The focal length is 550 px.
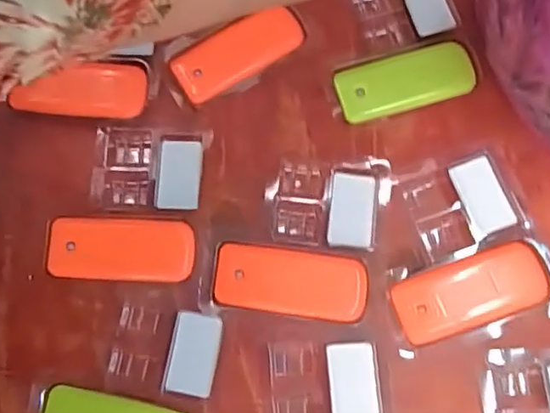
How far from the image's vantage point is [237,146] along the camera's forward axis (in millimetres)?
431

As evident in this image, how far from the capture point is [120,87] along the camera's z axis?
41.6cm

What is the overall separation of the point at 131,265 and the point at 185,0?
21.6cm

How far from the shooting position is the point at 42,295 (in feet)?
1.288

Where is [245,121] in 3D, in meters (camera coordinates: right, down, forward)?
(-0.024, -0.067, 0.433)

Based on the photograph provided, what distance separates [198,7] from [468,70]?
0.887ft

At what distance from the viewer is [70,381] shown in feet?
1.225

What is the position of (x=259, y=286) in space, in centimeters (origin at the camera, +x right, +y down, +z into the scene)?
(-1.2, 5.7, 39.7)

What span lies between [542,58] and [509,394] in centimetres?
22.6

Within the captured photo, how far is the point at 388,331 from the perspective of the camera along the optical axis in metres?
0.389

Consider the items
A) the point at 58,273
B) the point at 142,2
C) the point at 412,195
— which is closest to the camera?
the point at 142,2

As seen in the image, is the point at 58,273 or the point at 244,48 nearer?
the point at 58,273

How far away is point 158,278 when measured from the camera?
0.386 meters

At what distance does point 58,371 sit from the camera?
376mm

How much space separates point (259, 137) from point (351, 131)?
0.235 feet

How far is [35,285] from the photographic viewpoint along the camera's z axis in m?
0.393

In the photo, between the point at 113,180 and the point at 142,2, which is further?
the point at 113,180

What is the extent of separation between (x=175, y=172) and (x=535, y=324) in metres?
0.275

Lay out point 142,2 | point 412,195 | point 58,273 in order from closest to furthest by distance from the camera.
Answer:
point 142,2 → point 58,273 → point 412,195

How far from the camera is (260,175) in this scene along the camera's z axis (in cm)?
42.9

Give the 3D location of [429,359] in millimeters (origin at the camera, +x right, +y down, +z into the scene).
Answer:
(104, 105, 400)

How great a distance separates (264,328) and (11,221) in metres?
0.208
